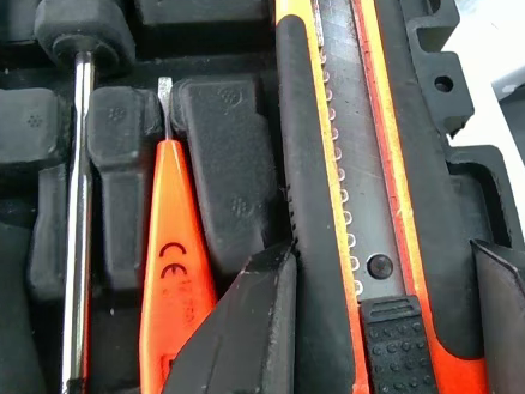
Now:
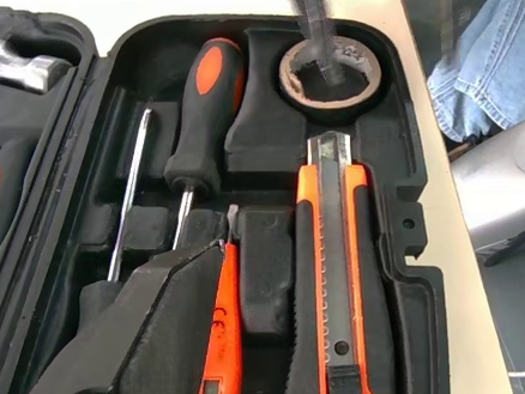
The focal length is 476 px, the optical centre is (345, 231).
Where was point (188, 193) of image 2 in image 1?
[84, 64]
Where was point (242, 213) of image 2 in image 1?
[183, 89]
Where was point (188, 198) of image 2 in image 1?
[86, 72]
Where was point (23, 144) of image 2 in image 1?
out of view
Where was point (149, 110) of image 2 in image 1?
out of view
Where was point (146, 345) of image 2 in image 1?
on the gripper
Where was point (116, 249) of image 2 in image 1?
out of view
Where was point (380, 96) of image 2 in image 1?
out of view
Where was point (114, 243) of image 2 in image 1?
out of view
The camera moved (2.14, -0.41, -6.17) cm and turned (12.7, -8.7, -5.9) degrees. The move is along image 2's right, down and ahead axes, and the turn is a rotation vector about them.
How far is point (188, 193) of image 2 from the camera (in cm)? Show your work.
Same point in image 1: (84, 64)
Lens distortion: small
With the camera's turn undone = (84, 64) rotated by (-12.7, 8.7, 5.9) degrees = (193, 163)
Parallax in y = 163 − 193 = -30 px
Pixels from centre = 163 − 231 = -68 px
Depth = (focal length × move down − pixels from centre × move ahead) / parallax = (476 × (-0.41) − (-68) × (-6.17)) / (-30) = (-195.16 − 419.56) / (-30) = -614.72 / (-30) = 20.5 cm
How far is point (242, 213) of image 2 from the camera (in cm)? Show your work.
Same point in image 1: (183, 89)
Lens distortion: small
With the camera's turn undone = (183, 89) rotated by (-12.7, 8.7, 5.9) degrees = (274, 191)
Parallax in x = 274 − 242 = 32 px
Pixels from centre = 274 − 345 = -71 px
Depth = (focal length × move right − pixels from centre × move ahead) / parallax = (476 × 2.14 − (-71) × (-6.17)) / 32 = (1018.64 − 438.07) / 32 = 580.57 / 32 = 18.1 cm
